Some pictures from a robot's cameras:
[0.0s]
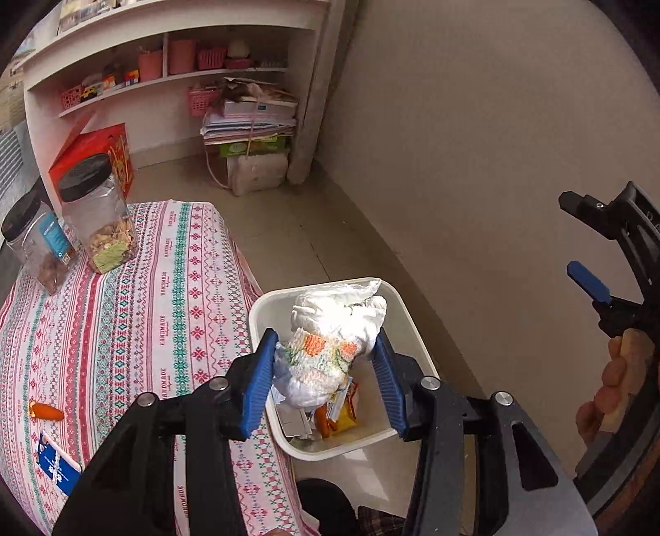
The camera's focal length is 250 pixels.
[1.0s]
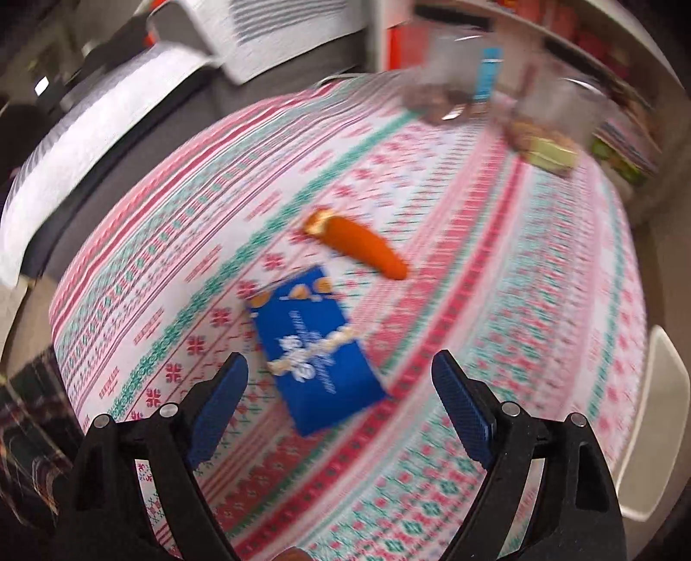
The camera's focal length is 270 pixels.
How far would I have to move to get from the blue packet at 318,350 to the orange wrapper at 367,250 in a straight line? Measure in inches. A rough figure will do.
3 in
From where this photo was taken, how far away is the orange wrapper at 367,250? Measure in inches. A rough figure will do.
7 in
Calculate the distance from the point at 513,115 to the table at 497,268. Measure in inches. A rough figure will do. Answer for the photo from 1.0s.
9 in
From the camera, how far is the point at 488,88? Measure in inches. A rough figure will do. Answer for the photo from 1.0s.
9 in
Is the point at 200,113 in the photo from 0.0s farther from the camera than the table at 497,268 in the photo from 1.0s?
yes
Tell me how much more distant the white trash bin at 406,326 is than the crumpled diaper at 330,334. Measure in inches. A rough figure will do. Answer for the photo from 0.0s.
10 in
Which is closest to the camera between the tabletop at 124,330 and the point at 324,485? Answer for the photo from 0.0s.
the tabletop at 124,330
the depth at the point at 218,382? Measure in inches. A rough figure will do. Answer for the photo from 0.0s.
3 in
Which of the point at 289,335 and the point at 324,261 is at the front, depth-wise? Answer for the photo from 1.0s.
the point at 289,335
